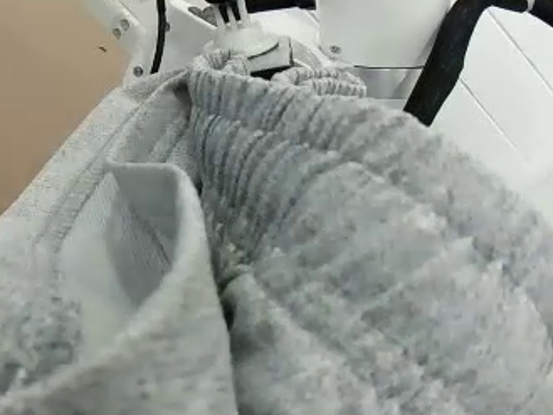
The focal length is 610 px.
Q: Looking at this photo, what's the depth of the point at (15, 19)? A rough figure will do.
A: 60 centimeters
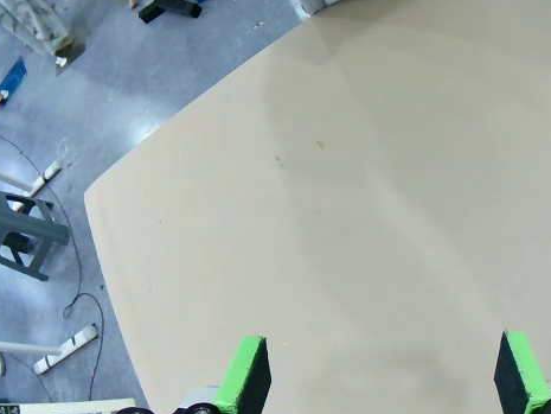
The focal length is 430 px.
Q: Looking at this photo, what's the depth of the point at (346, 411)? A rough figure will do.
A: 42 centimeters
